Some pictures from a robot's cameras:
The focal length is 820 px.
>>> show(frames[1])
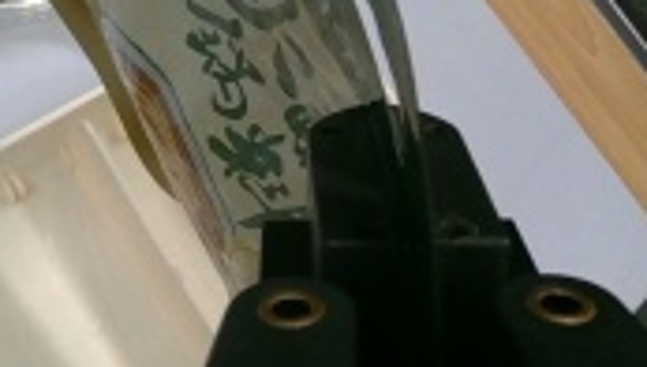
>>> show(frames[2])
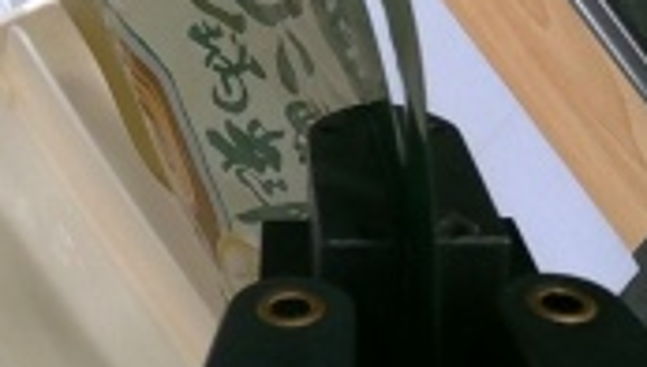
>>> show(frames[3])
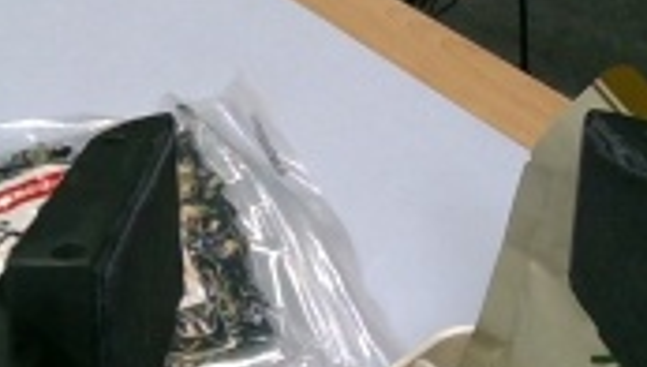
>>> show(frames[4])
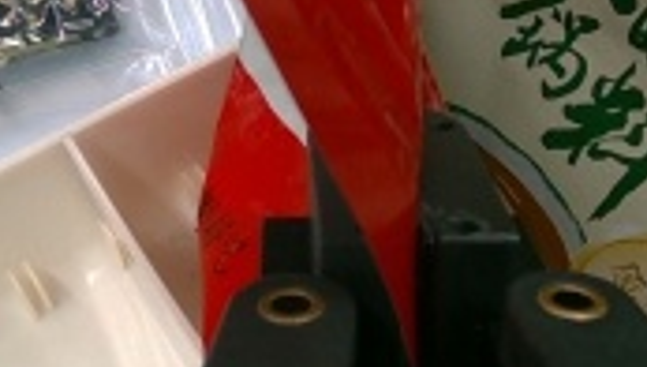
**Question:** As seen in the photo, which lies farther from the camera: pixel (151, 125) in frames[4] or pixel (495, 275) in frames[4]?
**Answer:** pixel (151, 125) in frames[4]

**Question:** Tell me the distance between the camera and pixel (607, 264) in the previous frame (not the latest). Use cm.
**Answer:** 9.3 cm

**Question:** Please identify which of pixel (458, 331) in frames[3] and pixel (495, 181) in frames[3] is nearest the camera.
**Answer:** pixel (458, 331) in frames[3]

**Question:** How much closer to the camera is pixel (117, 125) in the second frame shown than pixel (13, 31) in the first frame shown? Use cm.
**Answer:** 5.9 cm

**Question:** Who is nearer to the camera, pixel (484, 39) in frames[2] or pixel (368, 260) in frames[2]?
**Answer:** pixel (368, 260) in frames[2]

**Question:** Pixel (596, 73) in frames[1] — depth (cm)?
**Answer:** 46.2 cm

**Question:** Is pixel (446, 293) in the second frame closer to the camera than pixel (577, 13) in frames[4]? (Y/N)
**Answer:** Y

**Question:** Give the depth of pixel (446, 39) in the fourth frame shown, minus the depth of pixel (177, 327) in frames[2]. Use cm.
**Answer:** -10.4 cm

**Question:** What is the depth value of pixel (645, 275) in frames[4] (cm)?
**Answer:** 15.8 cm

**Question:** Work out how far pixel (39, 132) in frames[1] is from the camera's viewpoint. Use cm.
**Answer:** 28.3 cm

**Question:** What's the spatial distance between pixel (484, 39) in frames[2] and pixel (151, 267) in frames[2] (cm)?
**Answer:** 19.1 cm

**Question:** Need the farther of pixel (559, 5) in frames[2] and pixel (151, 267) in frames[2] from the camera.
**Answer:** pixel (559, 5) in frames[2]

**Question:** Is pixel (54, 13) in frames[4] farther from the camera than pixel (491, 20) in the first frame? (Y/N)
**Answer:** N

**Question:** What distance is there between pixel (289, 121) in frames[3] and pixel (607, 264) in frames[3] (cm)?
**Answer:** 35.8 cm

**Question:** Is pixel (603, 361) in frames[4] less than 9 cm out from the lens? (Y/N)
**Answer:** Y

